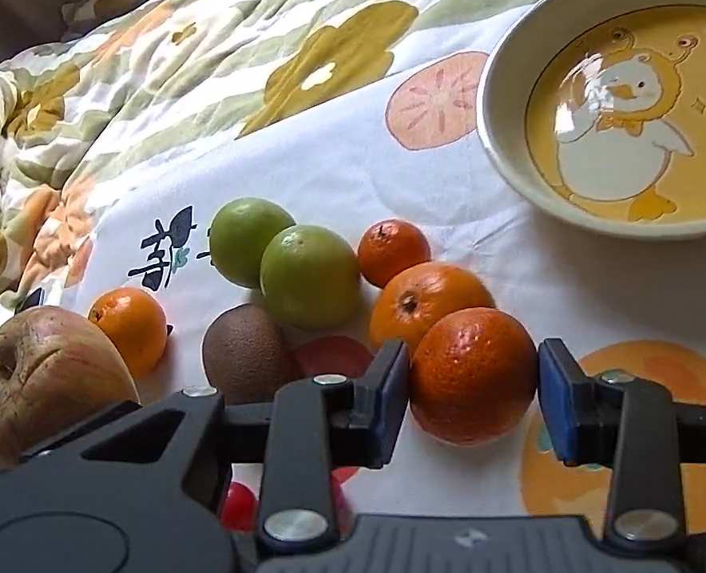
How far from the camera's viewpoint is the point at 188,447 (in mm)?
81

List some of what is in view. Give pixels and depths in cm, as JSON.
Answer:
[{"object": "brown kiwi", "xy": [245, 353], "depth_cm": 30.3}, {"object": "orange", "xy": [473, 377], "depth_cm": 13.3}]

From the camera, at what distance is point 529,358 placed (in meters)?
0.14

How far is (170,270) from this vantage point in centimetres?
42.6

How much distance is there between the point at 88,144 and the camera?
1092 mm

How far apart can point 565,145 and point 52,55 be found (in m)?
1.53

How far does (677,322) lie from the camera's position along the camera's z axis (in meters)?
0.23

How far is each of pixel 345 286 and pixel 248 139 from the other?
0.701ft

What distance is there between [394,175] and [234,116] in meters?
0.57

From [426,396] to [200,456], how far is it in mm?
68

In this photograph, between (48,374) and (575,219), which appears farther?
(575,219)

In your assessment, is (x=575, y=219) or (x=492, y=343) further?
(x=575, y=219)

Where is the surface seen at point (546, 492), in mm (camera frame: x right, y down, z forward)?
(76, 87, 225)

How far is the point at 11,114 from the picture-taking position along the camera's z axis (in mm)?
1179

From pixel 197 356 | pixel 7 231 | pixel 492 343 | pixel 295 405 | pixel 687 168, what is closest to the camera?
pixel 295 405

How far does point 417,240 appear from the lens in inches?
11.56

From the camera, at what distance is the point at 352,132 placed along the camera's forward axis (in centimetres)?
39.3

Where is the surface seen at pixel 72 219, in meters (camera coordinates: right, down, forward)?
(-0.513, -0.104, 0.990)
